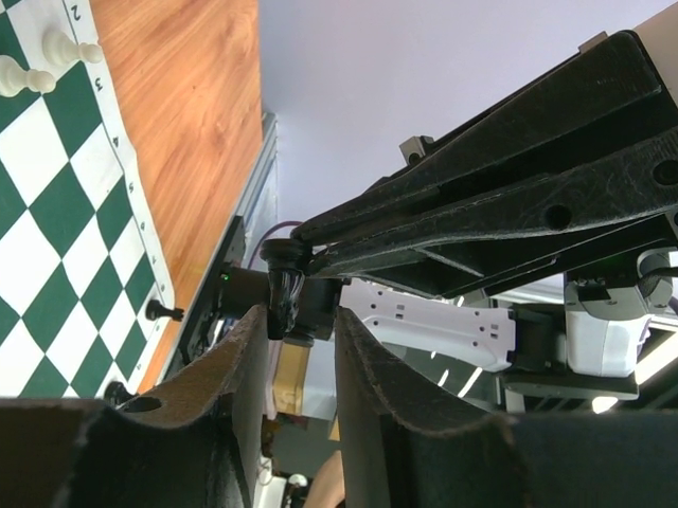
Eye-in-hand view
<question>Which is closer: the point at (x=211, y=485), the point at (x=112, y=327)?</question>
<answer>the point at (x=211, y=485)</answer>
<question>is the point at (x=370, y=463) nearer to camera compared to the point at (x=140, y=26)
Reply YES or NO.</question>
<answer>YES</answer>
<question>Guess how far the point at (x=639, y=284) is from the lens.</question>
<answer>around 26.8 centimeters</answer>
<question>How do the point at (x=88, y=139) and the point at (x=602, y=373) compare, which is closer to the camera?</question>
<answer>the point at (x=88, y=139)</answer>
